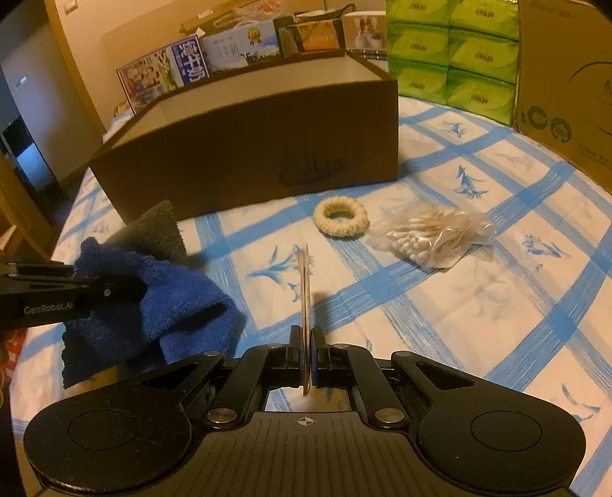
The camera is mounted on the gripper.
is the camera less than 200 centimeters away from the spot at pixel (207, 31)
yep

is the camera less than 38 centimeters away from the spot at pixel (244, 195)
yep

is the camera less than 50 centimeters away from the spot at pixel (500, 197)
yep

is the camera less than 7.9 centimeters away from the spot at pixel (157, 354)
nope

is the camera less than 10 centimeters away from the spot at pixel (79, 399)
yep

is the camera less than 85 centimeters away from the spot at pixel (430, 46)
yep

